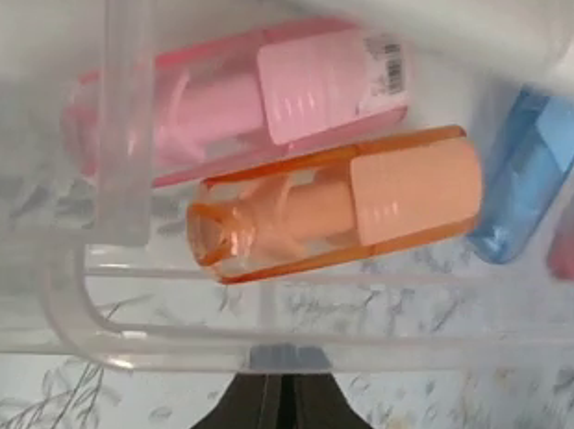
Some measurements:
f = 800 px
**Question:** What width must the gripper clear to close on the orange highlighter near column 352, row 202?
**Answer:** 1.9 centimeters

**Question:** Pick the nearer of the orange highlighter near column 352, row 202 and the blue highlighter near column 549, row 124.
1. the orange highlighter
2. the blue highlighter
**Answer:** 1

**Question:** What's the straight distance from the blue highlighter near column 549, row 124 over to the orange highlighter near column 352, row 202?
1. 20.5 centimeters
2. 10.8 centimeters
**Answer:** 2

